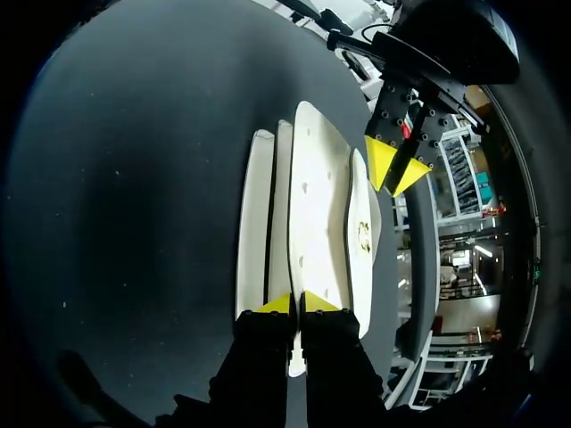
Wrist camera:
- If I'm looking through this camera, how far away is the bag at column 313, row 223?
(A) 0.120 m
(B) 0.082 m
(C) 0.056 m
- (A) 0.120 m
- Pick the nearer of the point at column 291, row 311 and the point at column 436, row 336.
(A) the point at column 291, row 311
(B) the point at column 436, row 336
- (A) the point at column 291, row 311
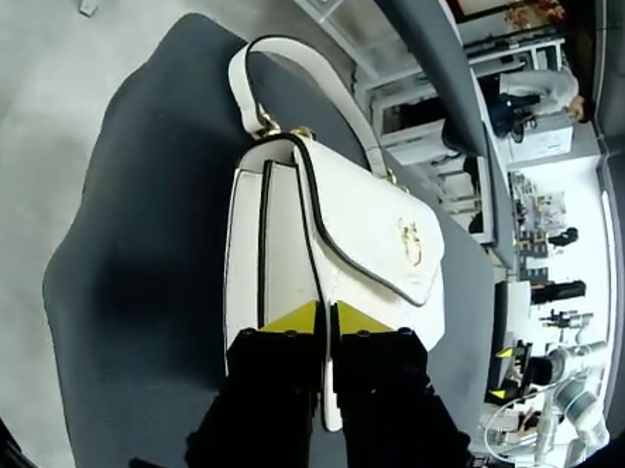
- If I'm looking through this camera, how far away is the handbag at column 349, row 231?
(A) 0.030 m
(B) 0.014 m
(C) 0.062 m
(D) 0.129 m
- (D) 0.129 m
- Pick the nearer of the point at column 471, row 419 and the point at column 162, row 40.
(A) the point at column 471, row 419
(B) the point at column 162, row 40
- (B) the point at column 162, row 40
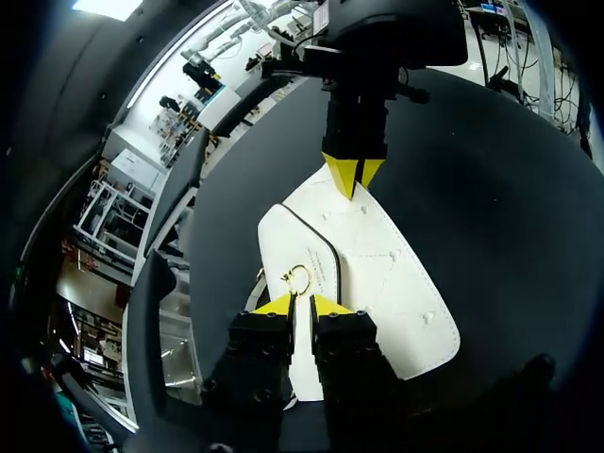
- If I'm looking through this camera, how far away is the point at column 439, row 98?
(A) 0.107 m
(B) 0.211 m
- (B) 0.211 m
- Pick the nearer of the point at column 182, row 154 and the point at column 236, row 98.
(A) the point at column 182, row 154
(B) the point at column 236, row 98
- (B) the point at column 236, row 98
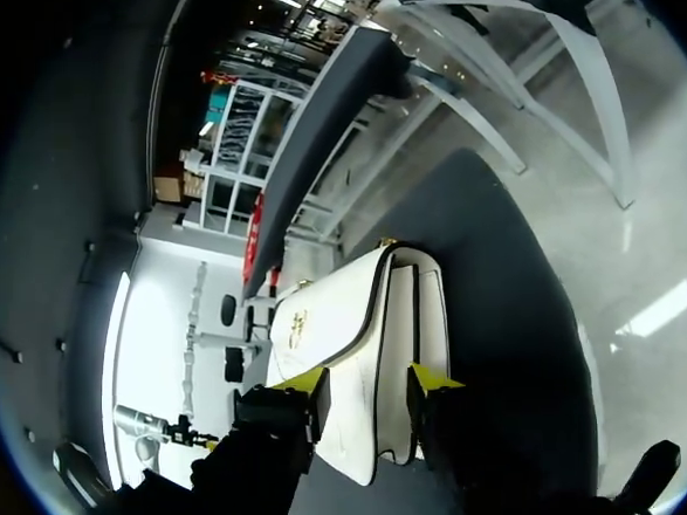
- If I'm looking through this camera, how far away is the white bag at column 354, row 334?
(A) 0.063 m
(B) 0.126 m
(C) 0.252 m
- (B) 0.126 m
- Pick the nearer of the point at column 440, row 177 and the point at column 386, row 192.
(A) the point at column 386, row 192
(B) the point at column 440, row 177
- (B) the point at column 440, row 177
